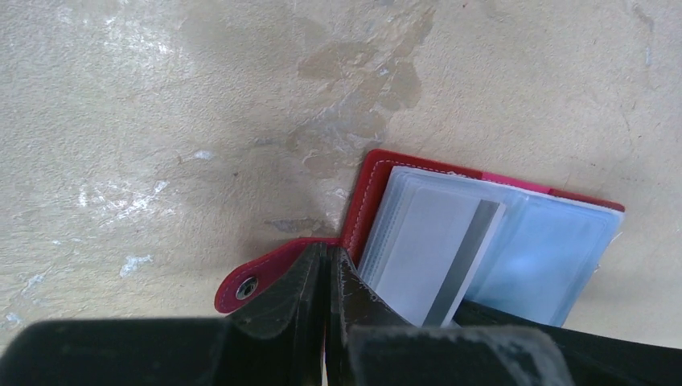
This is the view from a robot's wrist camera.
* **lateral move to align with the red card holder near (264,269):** Left 2.7 centimeters
